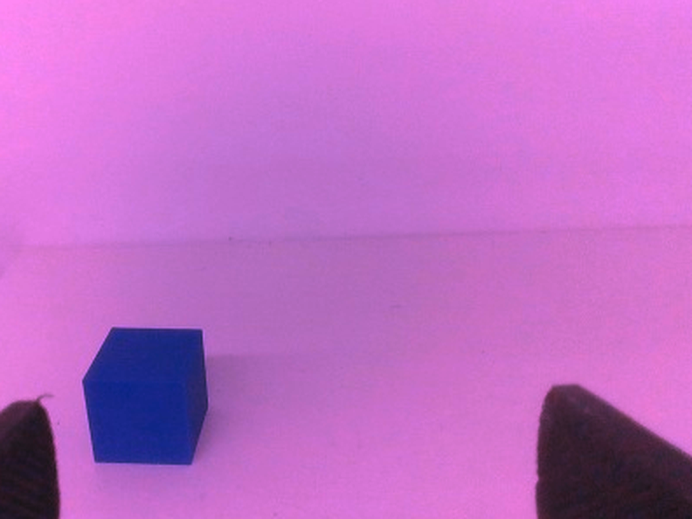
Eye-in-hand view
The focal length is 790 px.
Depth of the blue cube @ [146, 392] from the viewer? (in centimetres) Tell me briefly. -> 38 centimeters or so.
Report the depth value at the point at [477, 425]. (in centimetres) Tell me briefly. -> 43 centimeters or so.
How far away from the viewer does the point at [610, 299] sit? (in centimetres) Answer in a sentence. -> I'd estimate 56 centimeters.
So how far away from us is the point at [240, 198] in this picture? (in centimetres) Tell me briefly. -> Somewhere near 62 centimeters.
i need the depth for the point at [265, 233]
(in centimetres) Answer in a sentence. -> The camera is 64 centimeters from the point at [265, 233].
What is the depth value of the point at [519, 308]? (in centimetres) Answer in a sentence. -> The camera is 55 centimeters from the point at [519, 308].
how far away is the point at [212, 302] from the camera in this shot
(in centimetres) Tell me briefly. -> Roughly 55 centimeters from the viewpoint.
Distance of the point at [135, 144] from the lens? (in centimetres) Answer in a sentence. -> The camera is 60 centimeters from the point at [135, 144].
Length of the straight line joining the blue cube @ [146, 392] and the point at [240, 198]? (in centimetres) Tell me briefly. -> Looks like 27 centimeters.
